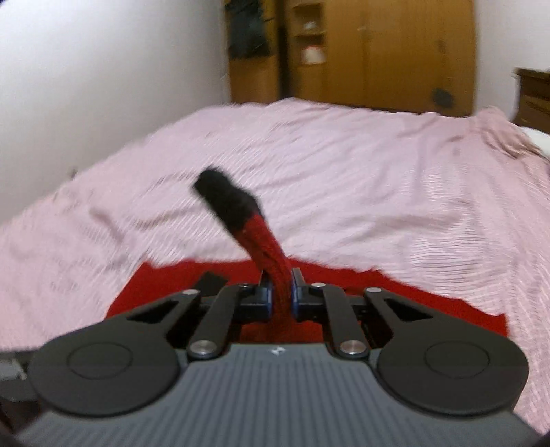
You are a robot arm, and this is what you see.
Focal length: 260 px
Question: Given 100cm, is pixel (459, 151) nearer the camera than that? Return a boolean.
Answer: True

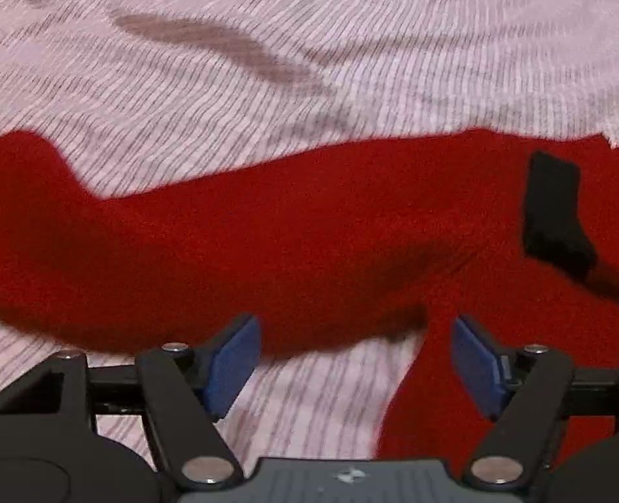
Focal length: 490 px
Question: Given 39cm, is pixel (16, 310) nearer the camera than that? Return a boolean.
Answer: True

